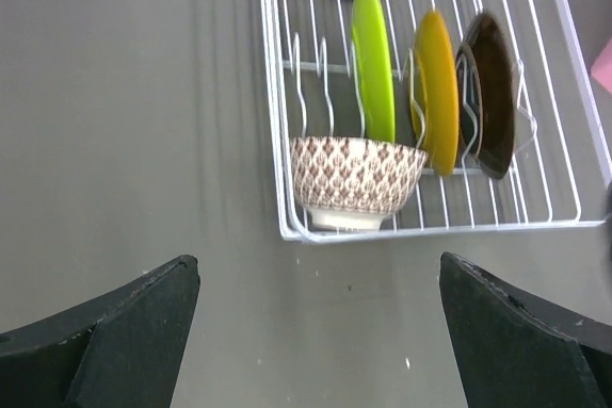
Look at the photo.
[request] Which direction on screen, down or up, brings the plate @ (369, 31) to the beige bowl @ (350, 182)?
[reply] Down.
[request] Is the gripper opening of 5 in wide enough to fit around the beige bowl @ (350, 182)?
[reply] Yep.
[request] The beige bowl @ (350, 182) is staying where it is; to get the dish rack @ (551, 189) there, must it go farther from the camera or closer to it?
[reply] Closer.
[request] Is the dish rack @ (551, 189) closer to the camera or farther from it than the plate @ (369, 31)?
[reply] Farther.
